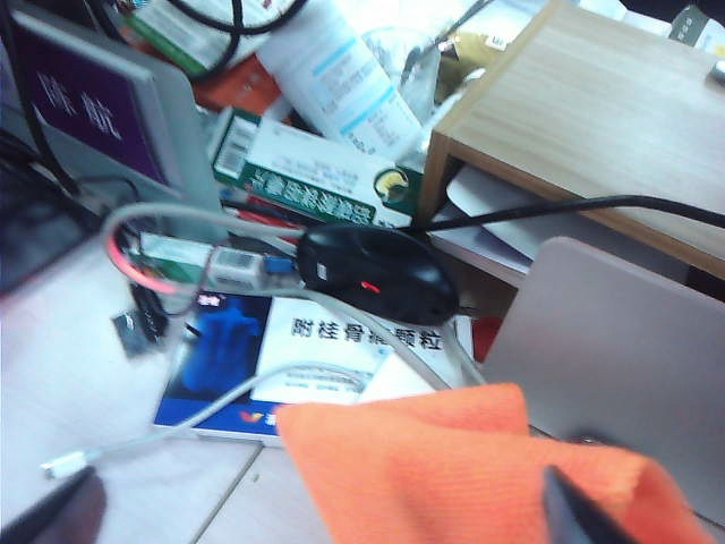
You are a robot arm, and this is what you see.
> Depth-wise, which is further back, the surface at <607, 316> or the surface at <147, 494>?
surface at <147, 494>
> Measure how far the surface at <127, 227> and the surface at <402, 49> are from each other. Answer in mm.
264
> Any idea how far the surface at <607, 316> is from the surface at <435, 262>? Answer in mm.
112
> I need to know which is nearer the camera, the surface at <59, 206> or the surface at <435, 262>.
surface at <435, 262>
> What's the depth to the surface at <127, 227>? Answer in mm.
382
